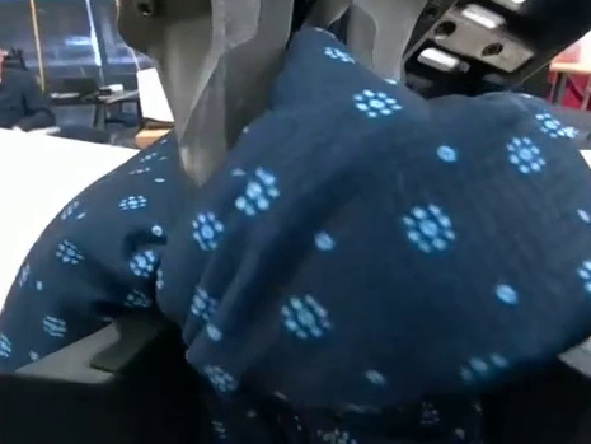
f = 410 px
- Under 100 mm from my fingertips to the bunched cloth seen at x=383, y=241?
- Yes
